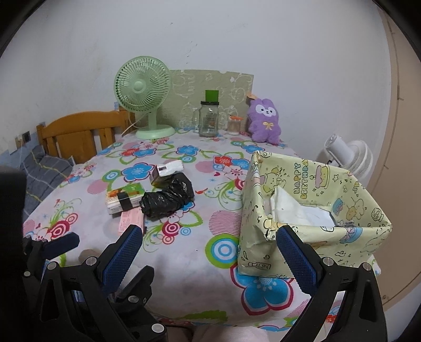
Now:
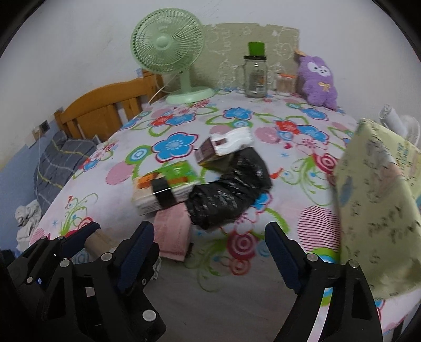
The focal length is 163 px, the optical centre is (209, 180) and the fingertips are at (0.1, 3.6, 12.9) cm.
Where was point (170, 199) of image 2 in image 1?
[128, 204]
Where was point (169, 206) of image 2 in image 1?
[129, 209]
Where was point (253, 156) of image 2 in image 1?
[182, 177]
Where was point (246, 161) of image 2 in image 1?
[176, 180]
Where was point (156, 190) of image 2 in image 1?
[120, 198]
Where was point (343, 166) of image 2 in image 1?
[247, 183]
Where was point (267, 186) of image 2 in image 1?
[190, 196]
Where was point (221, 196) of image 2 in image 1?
[160, 199]
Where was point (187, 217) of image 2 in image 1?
[140, 211]
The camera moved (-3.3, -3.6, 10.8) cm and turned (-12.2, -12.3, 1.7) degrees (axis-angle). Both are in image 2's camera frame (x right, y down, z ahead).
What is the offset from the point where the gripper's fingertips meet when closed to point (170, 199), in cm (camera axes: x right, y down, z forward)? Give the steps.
In image 1: (128, 204)
Lens distortion: too large to triangulate
Estimated depth ≈ 15.1 cm
Right of the camera = (x - centre x) · depth / focal length = (170 - 209) · 15.1 / 163 = -3.6 cm
Down from the camera = (y - centre y) · depth / focal length = (199 - 180) · 15.1 / 163 = 1.8 cm
Offset = (right, down, depth) - fingertips = (-3.6, 1.8, 15.1) - (0.1, 3.6, 12.9) = (-3.7, -1.8, 2.2) cm
Between the fingers? no
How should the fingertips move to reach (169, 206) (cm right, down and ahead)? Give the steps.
In image 1: (129, 209)
Lens distortion: too large to triangulate
Estimated depth ≈ 15.6 cm
Right of the camera = (x - centre x) · depth / focal length = (169 - 209) · 15.6 / 163 = -3.8 cm
Down from the camera = (y - centre y) · depth / focal length = (206 - 180) · 15.6 / 163 = 2.5 cm
Offset = (right, down, depth) - fingertips = (-3.8, 2.5, 15.6) - (0.1, 3.6, 12.9) = (-3.9, -1.1, 2.7) cm
Between the fingers? no
